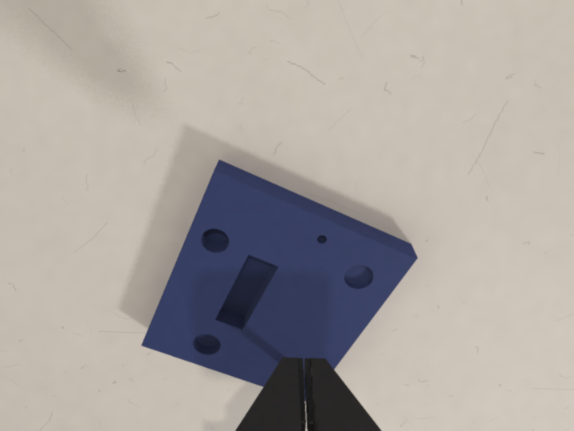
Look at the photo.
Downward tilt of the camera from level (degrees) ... 62°
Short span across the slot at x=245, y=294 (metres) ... 0.016 m
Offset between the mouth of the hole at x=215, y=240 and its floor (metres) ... 0.010 m
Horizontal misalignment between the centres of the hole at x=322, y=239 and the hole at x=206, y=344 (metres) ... 0.092 m
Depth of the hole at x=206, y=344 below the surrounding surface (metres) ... 0.006 m
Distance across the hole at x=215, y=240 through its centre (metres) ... 0.013 m
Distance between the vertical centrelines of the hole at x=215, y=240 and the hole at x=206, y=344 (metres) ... 0.068 m
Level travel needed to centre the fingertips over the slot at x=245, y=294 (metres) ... 0.030 m
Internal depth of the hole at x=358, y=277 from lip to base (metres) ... 0.004 m
